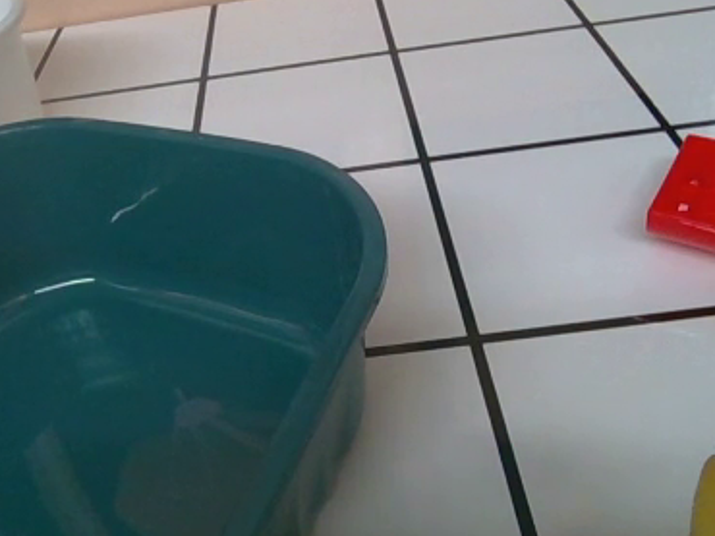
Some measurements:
1. Should the hand be moved left or right to match up with the red lego near [712, 204]?
right
2. Depth to the red lego near [712, 204], please. (Unit: cm)
24.7
